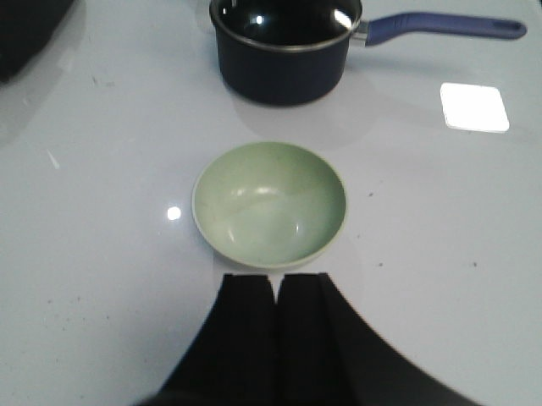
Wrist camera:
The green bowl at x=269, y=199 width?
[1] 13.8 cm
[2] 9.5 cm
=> 1
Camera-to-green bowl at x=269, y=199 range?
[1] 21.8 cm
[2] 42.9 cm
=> 2
